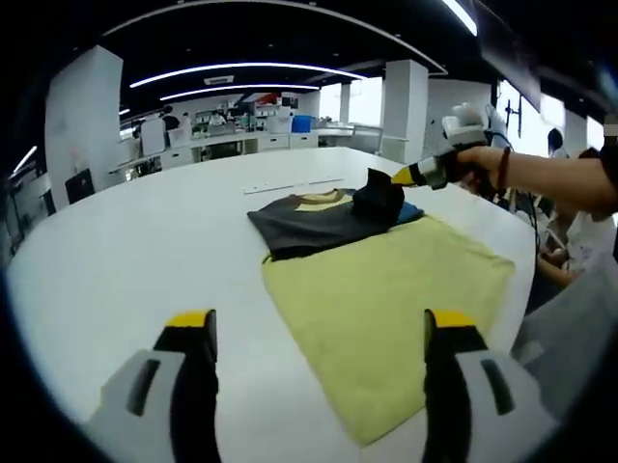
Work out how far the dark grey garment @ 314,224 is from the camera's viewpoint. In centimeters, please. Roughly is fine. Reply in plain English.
Seen from the camera, the dark grey garment @ 314,224 lies at a depth of 35 centimeters.
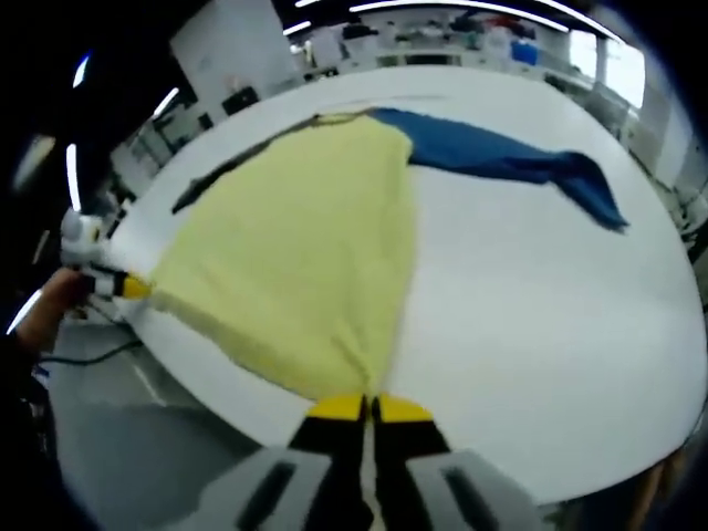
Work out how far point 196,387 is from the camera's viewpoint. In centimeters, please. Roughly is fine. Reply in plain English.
Seen from the camera, point 196,387 lies at a depth of 14 centimeters.
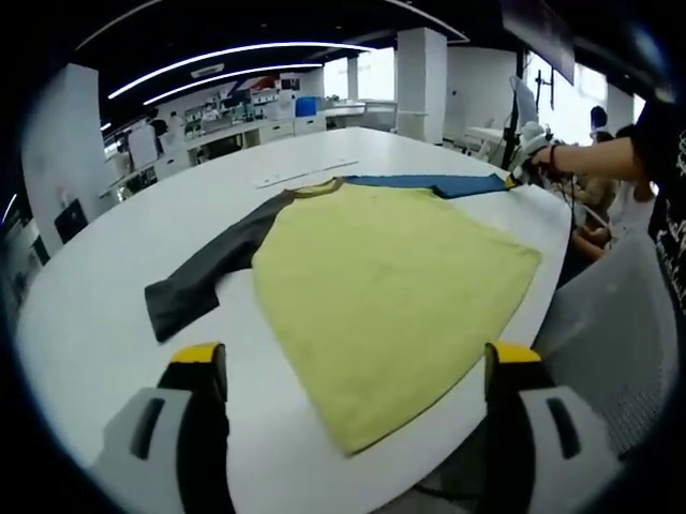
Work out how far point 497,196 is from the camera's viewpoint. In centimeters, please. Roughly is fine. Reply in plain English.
Seen from the camera, point 497,196 lies at a depth of 45 centimeters.
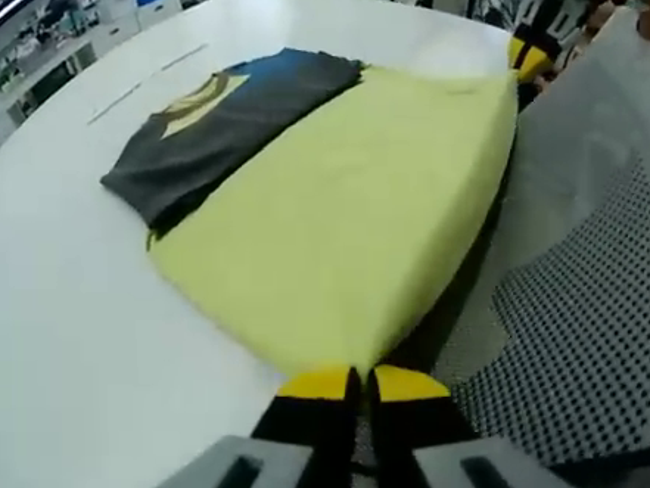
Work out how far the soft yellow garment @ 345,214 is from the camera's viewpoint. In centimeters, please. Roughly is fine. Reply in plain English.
Seen from the camera, the soft yellow garment @ 345,214 lies at a depth of 20 centimeters.
